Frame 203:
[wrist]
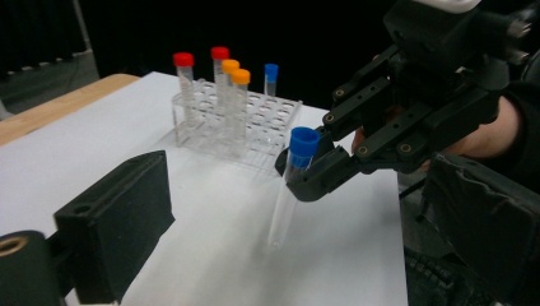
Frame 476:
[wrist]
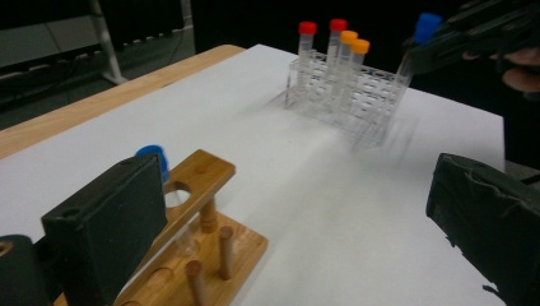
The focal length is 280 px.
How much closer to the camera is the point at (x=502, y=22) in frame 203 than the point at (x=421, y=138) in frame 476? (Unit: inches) 10.8
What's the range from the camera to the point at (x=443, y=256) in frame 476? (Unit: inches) 10.0
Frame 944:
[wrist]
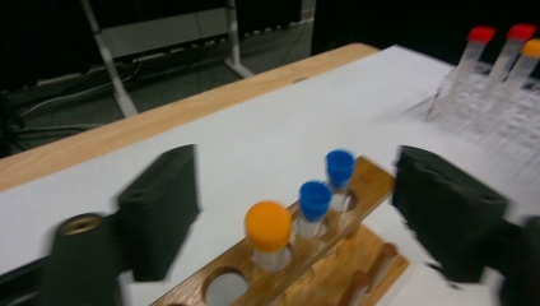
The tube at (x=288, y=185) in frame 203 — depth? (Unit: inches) 6.5
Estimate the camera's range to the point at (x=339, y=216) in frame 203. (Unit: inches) 12.4
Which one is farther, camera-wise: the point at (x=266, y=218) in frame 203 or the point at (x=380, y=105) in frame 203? point at (x=266, y=218) in frame 203
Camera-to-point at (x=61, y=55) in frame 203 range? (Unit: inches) 81.3
